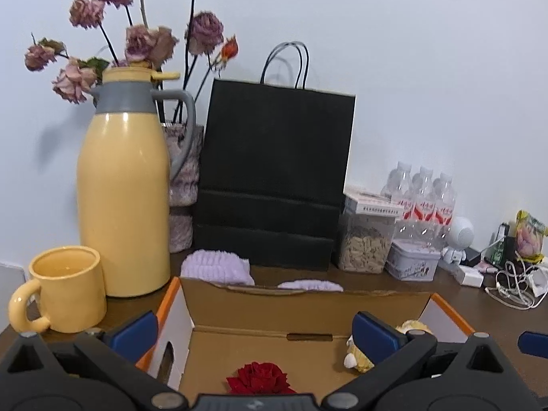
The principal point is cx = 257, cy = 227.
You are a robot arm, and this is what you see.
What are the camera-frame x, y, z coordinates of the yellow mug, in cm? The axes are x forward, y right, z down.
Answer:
(27.7, -20.7, 4.3)
